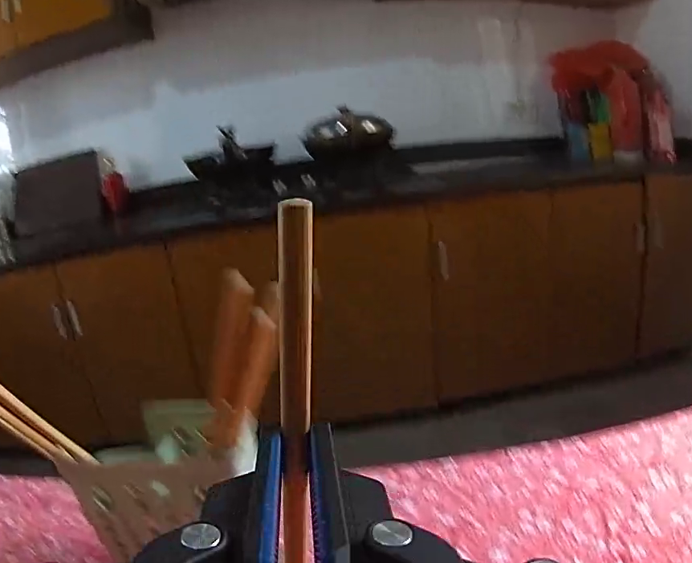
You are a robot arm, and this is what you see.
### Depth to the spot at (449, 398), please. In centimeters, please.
Looks like 158.7 centimeters.

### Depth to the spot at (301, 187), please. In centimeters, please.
Roughly 151.2 centimeters from the viewpoint.

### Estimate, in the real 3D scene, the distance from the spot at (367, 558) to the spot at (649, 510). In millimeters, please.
Straight line: 402 millimeters.

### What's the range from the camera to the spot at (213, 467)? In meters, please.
About 0.265 meters.

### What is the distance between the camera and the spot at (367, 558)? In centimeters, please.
Roughly 7.4 centimeters.

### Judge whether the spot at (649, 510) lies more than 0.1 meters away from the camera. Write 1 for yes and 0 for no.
1

